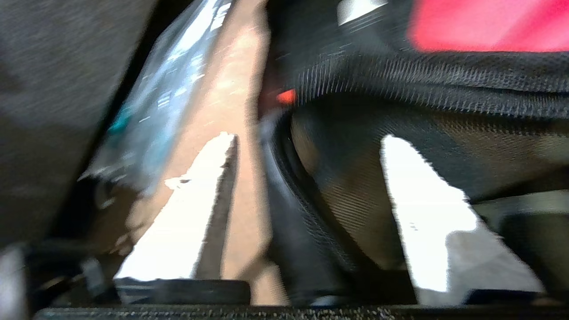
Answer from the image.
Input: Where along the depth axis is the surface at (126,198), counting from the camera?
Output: 66.3cm
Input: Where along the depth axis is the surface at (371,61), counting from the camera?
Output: 19.8cm
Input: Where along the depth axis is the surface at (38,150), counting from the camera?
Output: 56.6cm
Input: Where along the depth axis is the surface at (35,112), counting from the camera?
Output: 52.4cm
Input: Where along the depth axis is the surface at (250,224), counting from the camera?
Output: 45.9cm
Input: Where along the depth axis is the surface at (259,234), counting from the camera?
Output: 44.6cm
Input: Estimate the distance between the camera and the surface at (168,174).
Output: 61.0cm
